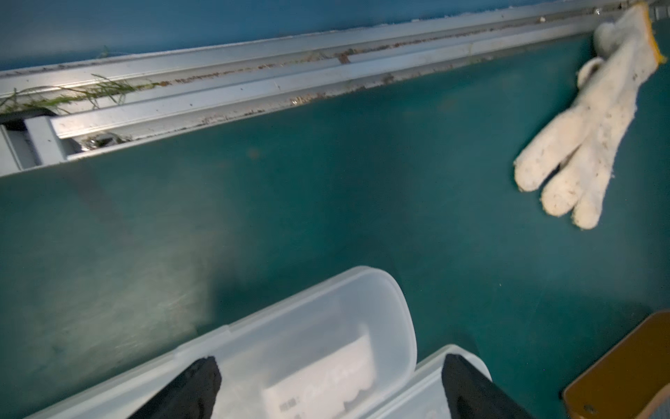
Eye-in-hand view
**Question:** the depth at the spot at pixel (417, 401)? (Unit: mm) Roughly is fine.
**Answer:** 146 mm

**Question:** the depth at the spot at pixel (593, 325)? (Unit: mm) Roughly is fine.
**Answer:** 223 mm

**Question:** the depth at the spot at pixel (149, 383)? (Unit: mm) Roughly is fine.
**Answer:** 107 mm

